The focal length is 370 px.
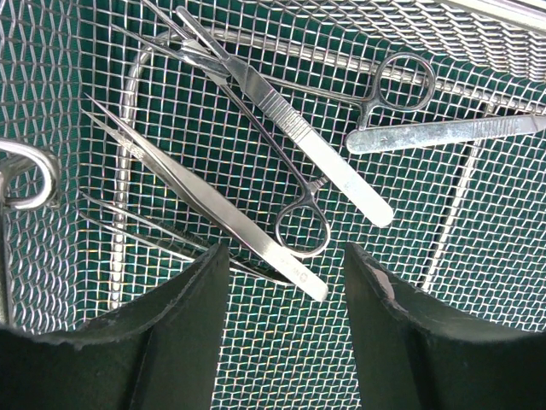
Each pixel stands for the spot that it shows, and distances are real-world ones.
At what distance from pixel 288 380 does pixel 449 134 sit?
15.2 cm

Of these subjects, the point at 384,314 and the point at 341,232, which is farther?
the point at 341,232

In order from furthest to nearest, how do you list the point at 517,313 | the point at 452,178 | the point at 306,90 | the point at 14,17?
the point at 517,313, the point at 452,178, the point at 306,90, the point at 14,17

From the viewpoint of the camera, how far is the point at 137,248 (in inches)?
6.51

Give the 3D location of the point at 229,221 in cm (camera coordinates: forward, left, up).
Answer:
(16.5, 1.9, -0.7)

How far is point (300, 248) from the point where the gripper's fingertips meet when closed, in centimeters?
2.9

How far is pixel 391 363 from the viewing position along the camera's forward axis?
0.256ft

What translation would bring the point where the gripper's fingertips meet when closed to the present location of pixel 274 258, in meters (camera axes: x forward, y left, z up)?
(0.025, 0.004, -0.006)

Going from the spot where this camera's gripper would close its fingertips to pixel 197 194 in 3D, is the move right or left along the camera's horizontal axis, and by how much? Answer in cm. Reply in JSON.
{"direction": "left", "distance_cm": 3.7}

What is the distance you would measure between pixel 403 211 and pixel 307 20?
0.313 feet

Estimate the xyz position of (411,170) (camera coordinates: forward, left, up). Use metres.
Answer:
(0.169, -0.065, 0.016)

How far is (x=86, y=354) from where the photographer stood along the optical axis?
4.5 cm

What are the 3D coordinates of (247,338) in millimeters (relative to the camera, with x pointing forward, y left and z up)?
(189, 13, -69)

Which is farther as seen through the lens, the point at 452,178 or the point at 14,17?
the point at 452,178

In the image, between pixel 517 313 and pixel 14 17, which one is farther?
pixel 517 313

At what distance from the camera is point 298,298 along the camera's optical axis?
0.612 ft

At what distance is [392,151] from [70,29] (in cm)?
13.4

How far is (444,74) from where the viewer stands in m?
0.157

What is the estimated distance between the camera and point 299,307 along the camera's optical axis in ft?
0.614

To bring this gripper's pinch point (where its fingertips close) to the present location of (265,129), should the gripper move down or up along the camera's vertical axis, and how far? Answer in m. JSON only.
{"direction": "up", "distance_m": 0.050}

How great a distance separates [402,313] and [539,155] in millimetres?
152

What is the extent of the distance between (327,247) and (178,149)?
0.268 ft

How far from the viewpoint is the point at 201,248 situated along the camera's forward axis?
0.169 m

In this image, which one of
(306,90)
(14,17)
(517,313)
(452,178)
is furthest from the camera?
(517,313)

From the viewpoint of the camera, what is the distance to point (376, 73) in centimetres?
14.6

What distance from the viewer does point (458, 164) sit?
0.174 metres

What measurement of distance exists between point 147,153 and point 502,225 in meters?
0.177
